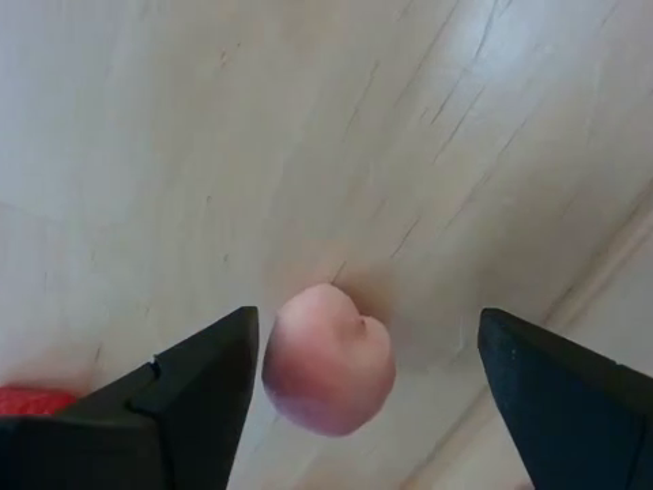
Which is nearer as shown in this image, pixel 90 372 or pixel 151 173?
pixel 151 173

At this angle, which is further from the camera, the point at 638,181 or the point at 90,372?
the point at 90,372

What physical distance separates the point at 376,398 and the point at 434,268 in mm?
33

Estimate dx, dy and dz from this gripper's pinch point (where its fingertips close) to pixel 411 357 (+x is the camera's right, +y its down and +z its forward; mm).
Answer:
(11, 9, 6)

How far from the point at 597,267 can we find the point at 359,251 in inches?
2.22

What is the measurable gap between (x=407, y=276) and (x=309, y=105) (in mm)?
46

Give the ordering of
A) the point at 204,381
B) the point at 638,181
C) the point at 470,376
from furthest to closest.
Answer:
the point at 470,376
the point at 638,181
the point at 204,381

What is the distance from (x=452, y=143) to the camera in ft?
0.310

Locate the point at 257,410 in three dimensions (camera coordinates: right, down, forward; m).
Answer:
(-0.020, 0.048, 0.126)

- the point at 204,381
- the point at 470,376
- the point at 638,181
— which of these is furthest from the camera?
the point at 470,376

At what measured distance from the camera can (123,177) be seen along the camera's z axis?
0.103 m

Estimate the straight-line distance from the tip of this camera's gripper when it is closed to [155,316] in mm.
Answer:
57

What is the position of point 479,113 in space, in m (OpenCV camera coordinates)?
(0.032, -0.027, 0.092)

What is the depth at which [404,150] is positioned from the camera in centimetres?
9.6

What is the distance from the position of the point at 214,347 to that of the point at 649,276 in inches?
3.96

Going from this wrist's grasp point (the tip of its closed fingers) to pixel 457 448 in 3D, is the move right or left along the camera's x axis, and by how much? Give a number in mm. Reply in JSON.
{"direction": "right", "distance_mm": 27}

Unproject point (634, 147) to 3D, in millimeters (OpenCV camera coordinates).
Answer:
(65, -21, 92)

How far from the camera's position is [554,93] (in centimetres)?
8.9

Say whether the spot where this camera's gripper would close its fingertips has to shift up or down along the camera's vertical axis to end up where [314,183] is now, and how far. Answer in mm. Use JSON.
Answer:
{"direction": "up", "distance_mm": 35}

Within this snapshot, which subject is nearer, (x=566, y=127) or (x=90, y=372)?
(x=566, y=127)

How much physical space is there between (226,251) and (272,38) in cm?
4.9

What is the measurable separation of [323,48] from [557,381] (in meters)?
0.077

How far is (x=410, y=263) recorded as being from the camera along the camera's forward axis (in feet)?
0.346

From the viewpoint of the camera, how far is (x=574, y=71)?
88 millimetres

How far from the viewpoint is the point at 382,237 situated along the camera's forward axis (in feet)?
0.339

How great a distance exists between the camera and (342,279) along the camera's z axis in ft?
0.355

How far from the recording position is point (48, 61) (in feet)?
0.311
